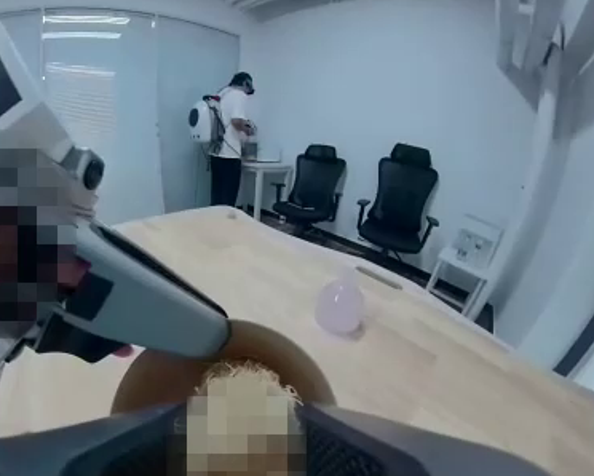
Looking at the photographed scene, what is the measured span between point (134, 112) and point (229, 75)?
130.2 centimetres

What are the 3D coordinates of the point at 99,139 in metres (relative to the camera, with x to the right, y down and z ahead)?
(-1.788, -1.035, 1.786)

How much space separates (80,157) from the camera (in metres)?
0.095

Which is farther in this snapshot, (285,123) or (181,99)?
(285,123)

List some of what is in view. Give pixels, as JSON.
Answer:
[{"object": "bowl", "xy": [154, 379]}, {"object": "scrubber", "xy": [235, 372]}]

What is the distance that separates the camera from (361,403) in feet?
0.802

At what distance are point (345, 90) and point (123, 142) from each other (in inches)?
88.58

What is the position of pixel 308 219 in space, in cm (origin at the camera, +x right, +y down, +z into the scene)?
(10.9, -16.6, 221.8)

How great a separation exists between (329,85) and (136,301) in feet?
9.462

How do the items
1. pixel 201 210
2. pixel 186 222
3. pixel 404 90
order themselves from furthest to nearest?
pixel 404 90 > pixel 201 210 > pixel 186 222

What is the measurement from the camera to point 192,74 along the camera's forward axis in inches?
93.36

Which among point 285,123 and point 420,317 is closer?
point 420,317

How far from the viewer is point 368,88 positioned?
223.8cm

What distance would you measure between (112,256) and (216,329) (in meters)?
0.059

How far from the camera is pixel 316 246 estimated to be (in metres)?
0.684

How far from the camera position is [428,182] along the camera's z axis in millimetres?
2060

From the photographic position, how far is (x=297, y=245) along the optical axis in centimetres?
67.4

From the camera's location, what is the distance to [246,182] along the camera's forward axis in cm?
335.4
